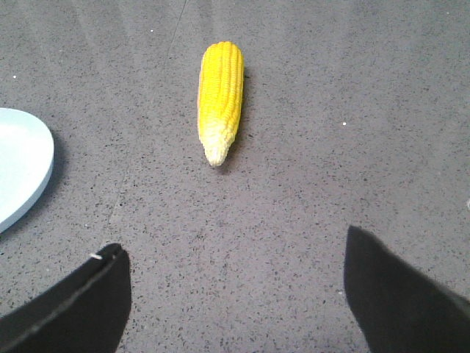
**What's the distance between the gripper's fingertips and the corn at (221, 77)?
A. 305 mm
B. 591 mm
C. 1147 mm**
A

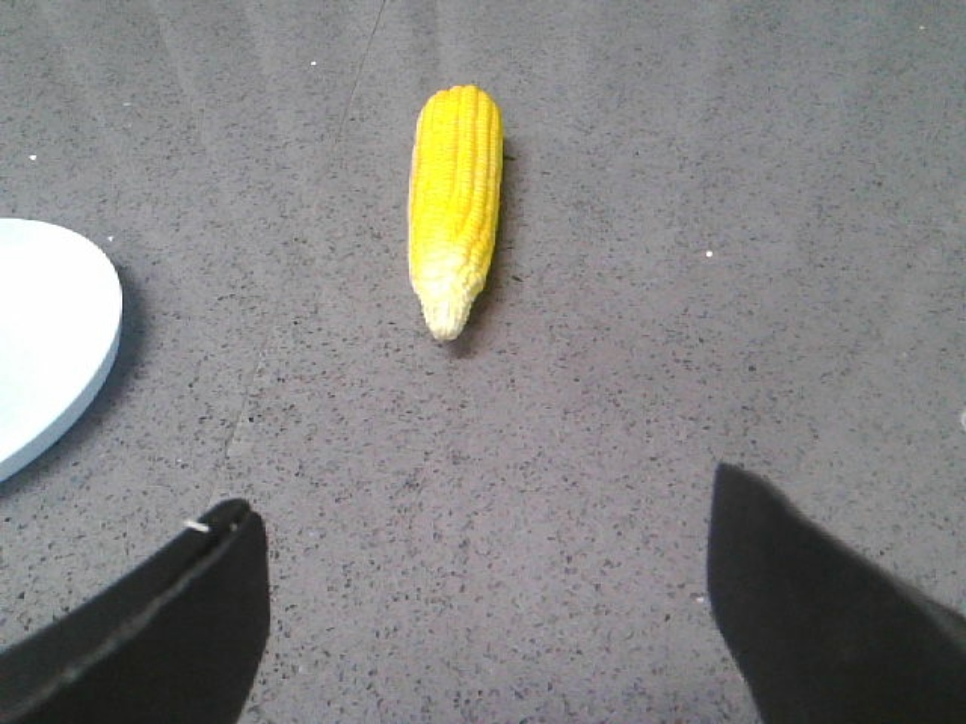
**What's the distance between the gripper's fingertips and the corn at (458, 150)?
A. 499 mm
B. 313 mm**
B

